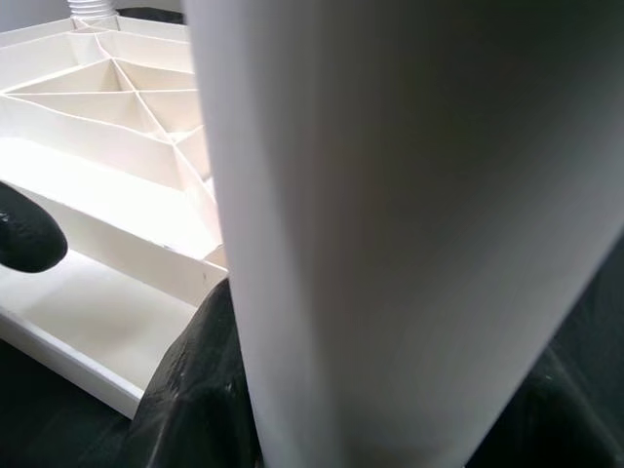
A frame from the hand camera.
**Range to the white leg @ (x=389, y=223)? Give it in centimetres. Round it. Just the number.**
5

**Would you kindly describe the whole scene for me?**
A smooth white, tapering object fills much of the view, very close to the camera, with black gripper-like parts near it. Behind it on the left is a white panel with raised ribs that form compartments, and a ridged white cylinder is partly visible at the top.

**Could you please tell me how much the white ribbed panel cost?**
I can't tell its price from the photo.

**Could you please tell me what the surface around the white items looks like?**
A dark, blackish surface.

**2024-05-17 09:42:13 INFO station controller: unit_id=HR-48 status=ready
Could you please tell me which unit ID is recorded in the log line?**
The unit ID recorded is HR-48.

**what is distance of the surface at (x=361, y=17) to the camera
Give it in centimetres. Round it. Just the number.**
4

**Quick one: depth of the surface at (x=326, y=150)? Give it in centimetres. Round it. Just the number.**
5

**Give me the depth of the surface at (x=316, y=194). Give it in centimetres. Round it. Just the number.**
5

